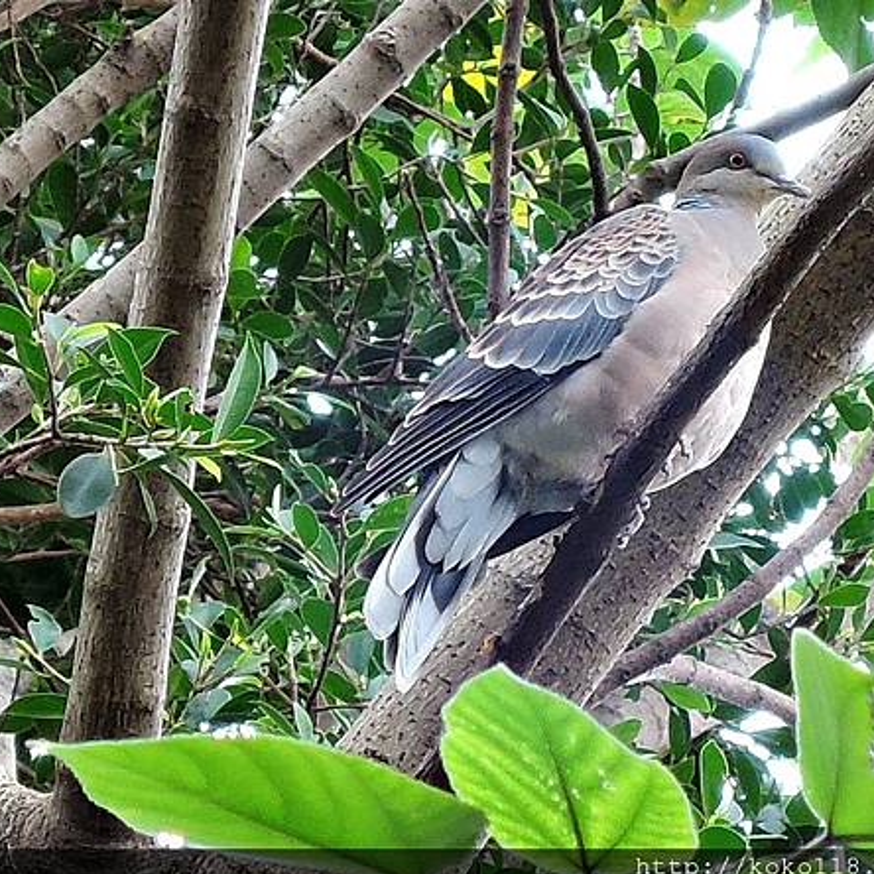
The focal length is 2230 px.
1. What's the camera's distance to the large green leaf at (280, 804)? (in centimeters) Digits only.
66.1
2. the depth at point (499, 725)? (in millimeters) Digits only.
665
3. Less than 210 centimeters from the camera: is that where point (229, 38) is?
yes
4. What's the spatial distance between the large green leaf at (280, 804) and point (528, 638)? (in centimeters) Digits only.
29.6
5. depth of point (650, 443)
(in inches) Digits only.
37.4
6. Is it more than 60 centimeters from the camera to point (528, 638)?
yes
